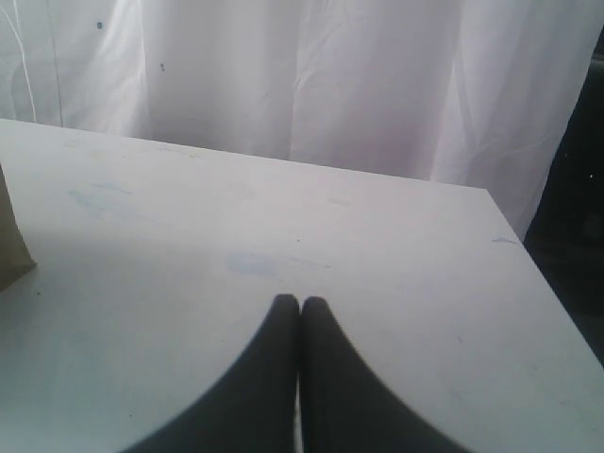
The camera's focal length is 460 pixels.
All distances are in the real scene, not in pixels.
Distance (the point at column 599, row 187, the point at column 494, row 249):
161 cm
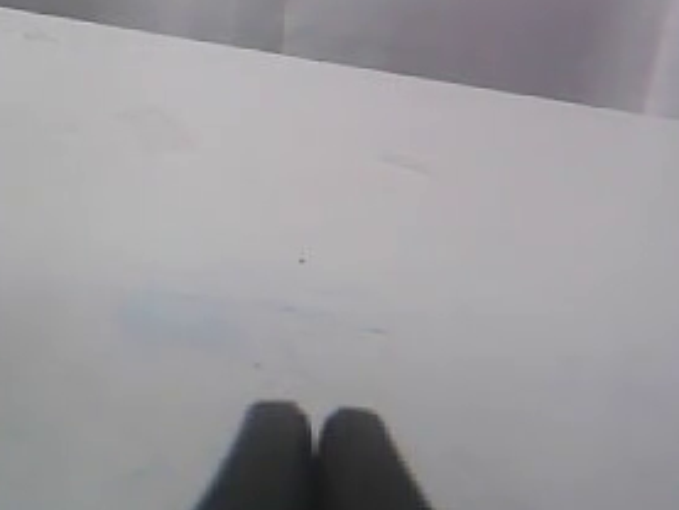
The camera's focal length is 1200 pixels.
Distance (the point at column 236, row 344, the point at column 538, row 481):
12 cm
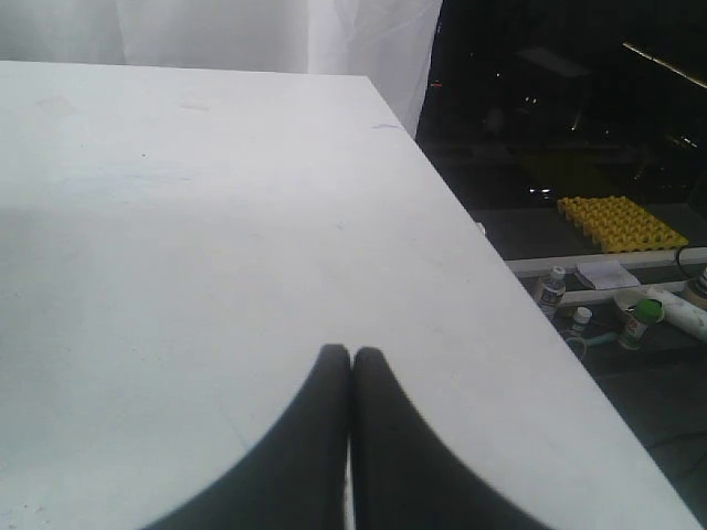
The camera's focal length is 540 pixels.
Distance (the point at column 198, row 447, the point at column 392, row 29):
70 cm
